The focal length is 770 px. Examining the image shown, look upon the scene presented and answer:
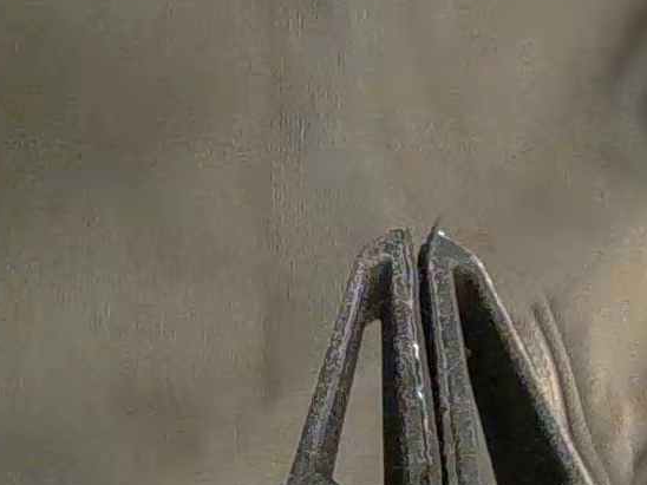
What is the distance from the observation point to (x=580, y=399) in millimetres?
228

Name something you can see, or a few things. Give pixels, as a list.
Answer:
- hoodie (63, 204)

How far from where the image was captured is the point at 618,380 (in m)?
0.239

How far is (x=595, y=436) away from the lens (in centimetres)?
23.2

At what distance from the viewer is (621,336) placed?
240 mm

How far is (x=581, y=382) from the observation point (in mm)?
229

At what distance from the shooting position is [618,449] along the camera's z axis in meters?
0.237
